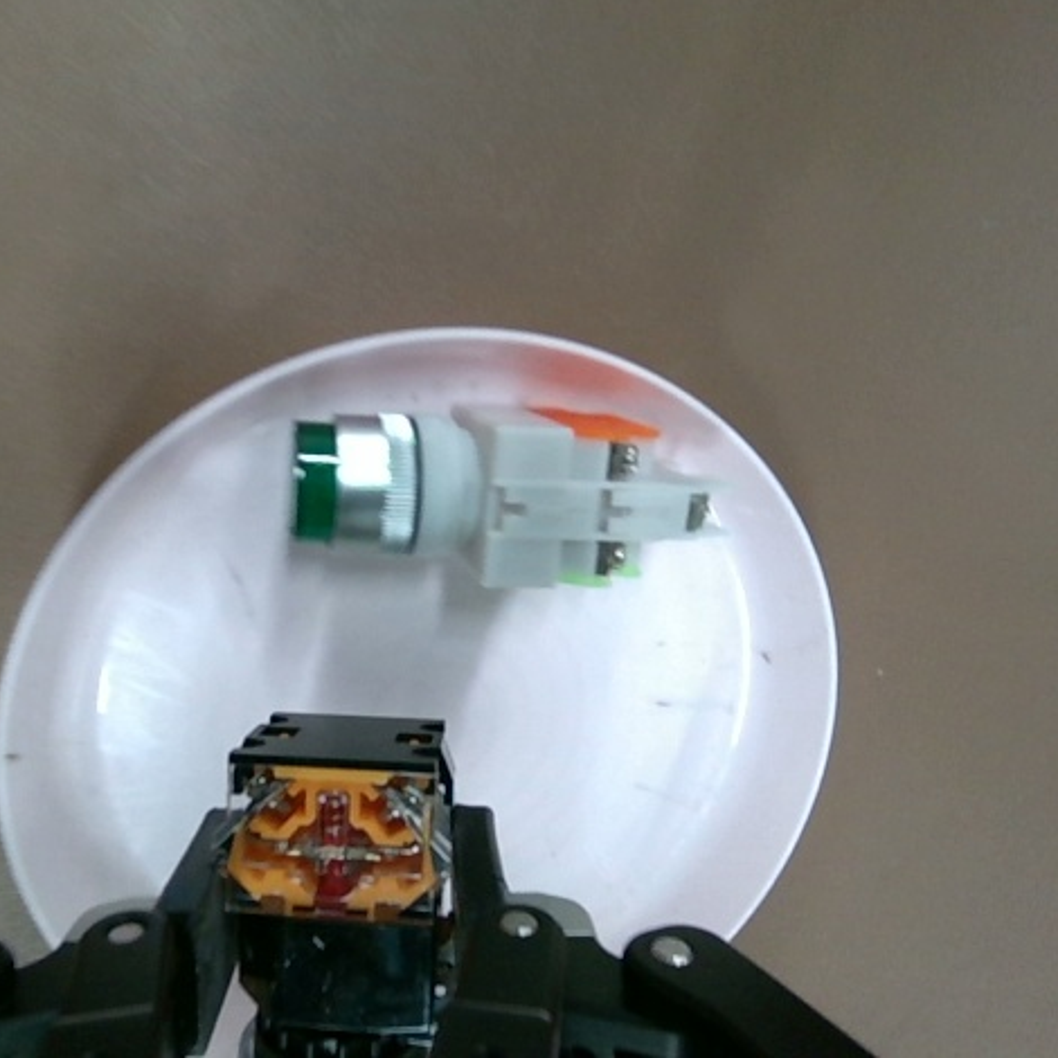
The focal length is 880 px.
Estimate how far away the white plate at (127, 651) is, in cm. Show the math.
Actual size ≈ 17.9 cm
Edge pixels: (15, 634), (836, 641)
Size in the image = √((836 - 15)² + (641 - 634)²) = 821 px
Distance = focal length · actual size / size in the image = 880 · 17.9 / 821 = 19.2 cm
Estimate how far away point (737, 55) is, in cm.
17.9
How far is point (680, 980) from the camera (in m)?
0.102
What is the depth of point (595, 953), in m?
0.118
